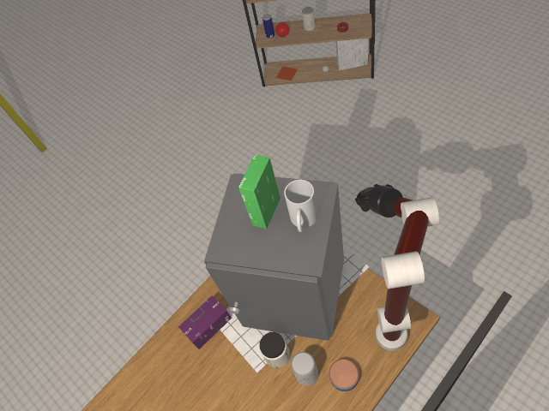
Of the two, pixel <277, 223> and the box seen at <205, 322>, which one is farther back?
The box seen at <205, 322>.

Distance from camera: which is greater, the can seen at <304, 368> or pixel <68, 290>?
Pixel <68, 290>.

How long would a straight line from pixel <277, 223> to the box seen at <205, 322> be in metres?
0.47 metres.

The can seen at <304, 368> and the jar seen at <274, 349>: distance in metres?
0.10 metres.

